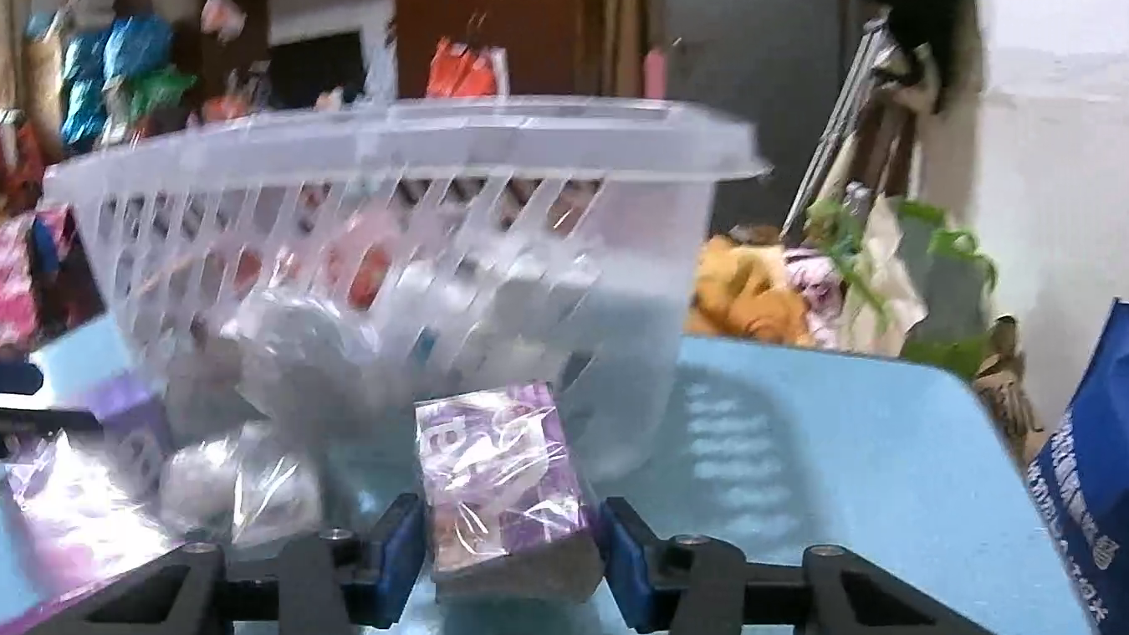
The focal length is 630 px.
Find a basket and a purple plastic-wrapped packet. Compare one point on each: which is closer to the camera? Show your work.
Basket: pixel (549, 224), depth ≈ 18.0 cm
Purple plastic-wrapped packet: pixel (498, 473), depth ≈ 13.4 cm
Depths: 13.4 < 18.0
Closer to the camera: purple plastic-wrapped packet
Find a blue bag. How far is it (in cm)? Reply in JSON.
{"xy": [140, 43], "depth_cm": 244.7}
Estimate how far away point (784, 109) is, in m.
2.308
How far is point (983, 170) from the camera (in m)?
0.879
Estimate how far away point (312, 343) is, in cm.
20.0
